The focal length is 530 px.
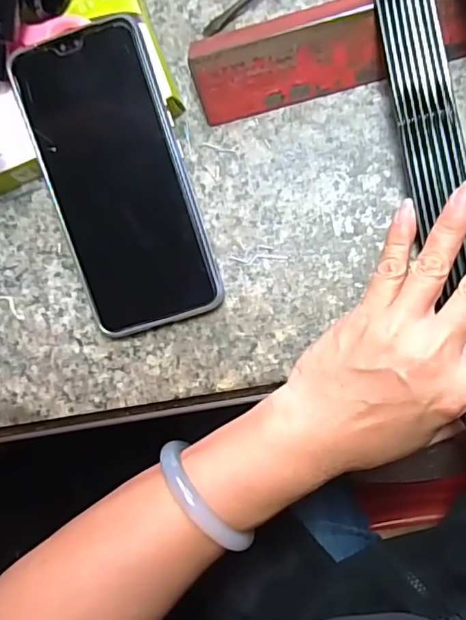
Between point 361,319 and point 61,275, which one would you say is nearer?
point 361,319

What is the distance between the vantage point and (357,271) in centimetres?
29.3

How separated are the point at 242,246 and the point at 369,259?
72 mm

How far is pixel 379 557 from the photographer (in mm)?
377

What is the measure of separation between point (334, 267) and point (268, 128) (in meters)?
0.088

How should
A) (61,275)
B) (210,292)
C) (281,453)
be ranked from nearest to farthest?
(281,453)
(210,292)
(61,275)

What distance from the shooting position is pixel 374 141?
29.8 centimetres

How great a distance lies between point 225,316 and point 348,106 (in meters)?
0.136

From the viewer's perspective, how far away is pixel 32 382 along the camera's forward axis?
13.02 inches

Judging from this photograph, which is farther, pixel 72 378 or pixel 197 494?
pixel 72 378

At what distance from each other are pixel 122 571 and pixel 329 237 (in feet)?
0.669

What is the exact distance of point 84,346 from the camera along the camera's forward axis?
32.5 centimetres

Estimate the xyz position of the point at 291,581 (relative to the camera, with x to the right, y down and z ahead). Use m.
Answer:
(0.047, 0.217, 0.406)

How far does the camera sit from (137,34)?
0.977ft

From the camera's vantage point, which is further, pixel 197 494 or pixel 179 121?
pixel 179 121

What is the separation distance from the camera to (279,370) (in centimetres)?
29.8

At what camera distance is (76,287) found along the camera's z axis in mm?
330

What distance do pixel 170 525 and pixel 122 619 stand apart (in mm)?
50

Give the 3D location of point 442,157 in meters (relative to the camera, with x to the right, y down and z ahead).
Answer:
(0.109, -0.079, 0.273)

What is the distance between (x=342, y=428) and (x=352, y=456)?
0.055ft

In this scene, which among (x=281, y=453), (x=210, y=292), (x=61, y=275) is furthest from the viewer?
(x=61, y=275)

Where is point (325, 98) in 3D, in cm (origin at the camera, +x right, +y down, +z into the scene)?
(5.3, -11.8, 30.6)

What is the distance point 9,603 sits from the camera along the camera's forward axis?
0.268 metres
